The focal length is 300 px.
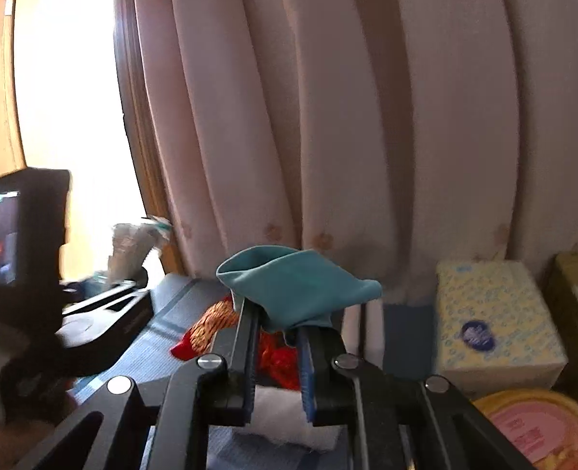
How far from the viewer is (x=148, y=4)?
7.65 inches

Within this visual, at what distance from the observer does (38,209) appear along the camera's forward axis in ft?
0.267

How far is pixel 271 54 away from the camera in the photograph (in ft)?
0.727

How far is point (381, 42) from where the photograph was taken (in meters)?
0.184

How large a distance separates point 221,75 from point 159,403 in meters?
0.245

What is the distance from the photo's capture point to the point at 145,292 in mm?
141

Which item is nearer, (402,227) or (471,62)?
(471,62)

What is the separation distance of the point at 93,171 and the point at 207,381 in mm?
1093

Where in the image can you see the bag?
[133, 247]

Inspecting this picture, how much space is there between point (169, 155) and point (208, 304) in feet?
0.536

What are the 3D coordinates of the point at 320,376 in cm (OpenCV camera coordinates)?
(0.9, 4.0, 7.6)

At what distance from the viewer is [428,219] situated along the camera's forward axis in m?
0.238

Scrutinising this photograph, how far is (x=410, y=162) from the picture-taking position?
0.738ft

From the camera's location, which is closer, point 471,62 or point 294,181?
point 471,62

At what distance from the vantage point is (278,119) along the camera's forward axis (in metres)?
0.250

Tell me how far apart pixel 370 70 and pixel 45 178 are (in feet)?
0.725

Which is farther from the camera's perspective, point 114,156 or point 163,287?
point 114,156

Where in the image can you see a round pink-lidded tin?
(545, 431)

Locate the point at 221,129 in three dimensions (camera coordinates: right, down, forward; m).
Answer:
(-0.060, -0.095, 0.250)

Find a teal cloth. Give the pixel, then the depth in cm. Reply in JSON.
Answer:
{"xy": [295, 281], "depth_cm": 10.6}

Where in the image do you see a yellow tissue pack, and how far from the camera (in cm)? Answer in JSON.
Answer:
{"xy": [492, 320], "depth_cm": 15.3}
